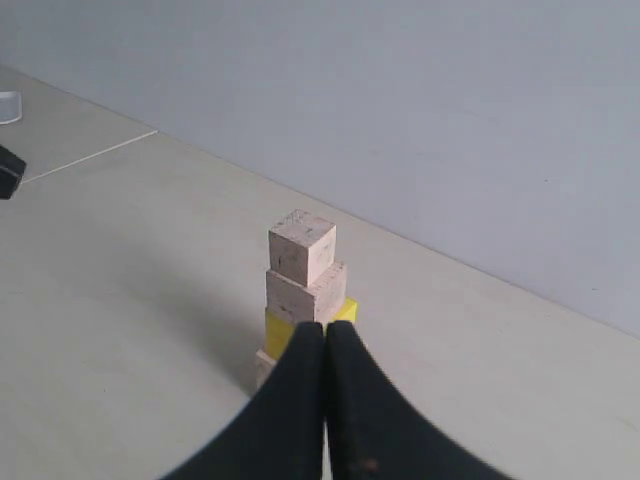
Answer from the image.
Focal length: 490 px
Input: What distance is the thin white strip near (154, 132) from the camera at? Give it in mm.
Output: around 1058 mm
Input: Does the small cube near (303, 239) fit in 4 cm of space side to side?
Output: no
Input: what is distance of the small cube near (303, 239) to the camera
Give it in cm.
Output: around 39.7 cm
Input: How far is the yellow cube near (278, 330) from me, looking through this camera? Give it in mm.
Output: around 444 mm
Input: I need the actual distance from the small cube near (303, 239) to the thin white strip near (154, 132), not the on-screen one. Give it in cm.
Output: around 77.1 cm
